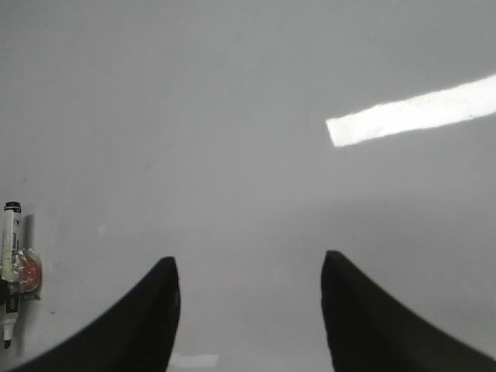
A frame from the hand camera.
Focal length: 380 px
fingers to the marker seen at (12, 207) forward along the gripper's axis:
27.0 cm
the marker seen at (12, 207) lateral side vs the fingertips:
left
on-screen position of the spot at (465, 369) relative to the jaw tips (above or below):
below
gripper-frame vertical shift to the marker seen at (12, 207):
down by 9.9 cm
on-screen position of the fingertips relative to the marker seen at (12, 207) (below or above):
below
